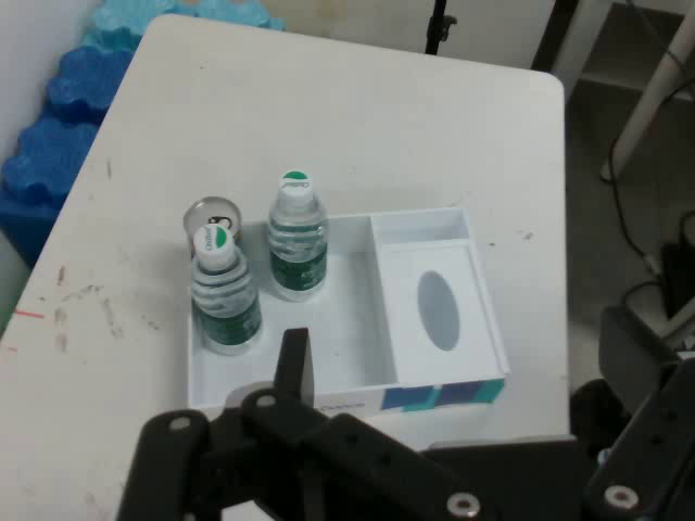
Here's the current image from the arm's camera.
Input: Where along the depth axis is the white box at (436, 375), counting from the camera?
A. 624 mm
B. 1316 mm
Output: A
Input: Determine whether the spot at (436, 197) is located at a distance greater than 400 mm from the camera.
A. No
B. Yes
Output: B
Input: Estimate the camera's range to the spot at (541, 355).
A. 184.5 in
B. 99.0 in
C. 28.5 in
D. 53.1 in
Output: C
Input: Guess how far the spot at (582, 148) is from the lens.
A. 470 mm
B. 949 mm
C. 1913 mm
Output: C
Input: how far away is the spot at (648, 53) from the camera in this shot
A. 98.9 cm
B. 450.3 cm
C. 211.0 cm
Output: C
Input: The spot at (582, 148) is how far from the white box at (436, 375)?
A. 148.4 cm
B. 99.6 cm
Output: A
